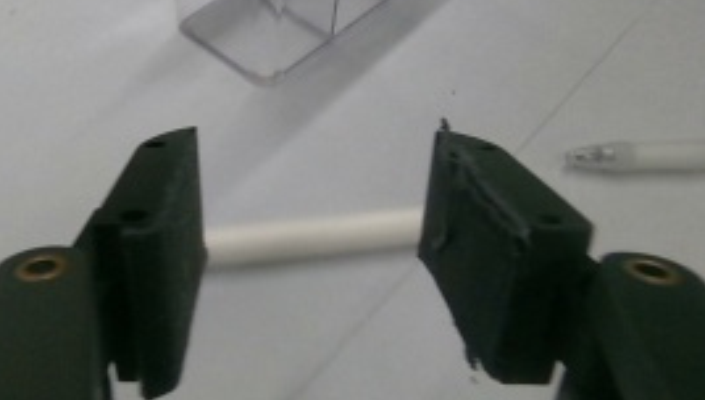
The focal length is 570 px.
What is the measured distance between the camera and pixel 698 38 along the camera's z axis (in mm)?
291

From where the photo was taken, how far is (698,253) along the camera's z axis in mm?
217

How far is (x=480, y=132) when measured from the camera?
0.781 ft

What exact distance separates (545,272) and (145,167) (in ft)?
0.215

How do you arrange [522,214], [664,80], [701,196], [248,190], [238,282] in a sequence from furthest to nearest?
[664,80] > [701,196] > [248,190] > [238,282] > [522,214]

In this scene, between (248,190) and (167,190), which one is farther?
(248,190)

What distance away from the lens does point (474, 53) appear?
0.267m

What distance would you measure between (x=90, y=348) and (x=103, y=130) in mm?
174

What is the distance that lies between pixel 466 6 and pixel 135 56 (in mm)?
157

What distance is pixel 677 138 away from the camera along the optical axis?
25.0 centimetres

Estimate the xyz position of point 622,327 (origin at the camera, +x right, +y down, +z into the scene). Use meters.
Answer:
(0.032, 0.015, 0.072)

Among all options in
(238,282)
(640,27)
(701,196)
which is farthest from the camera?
(640,27)

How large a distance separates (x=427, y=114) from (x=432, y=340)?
0.322ft

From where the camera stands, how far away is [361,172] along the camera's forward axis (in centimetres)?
21.9

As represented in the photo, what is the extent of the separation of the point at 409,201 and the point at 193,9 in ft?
0.415

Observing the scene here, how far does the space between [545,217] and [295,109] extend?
0.529 feet

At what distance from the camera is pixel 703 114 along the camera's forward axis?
0.261 m

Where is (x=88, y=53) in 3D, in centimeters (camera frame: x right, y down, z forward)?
(-11.5, -6.4, 23.9)

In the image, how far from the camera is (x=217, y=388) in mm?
164

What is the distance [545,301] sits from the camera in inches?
3.38

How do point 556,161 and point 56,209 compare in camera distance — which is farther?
point 556,161

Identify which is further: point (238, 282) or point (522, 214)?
point (238, 282)

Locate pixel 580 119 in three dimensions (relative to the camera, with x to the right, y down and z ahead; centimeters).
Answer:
(9.2, -3.2, 25.0)
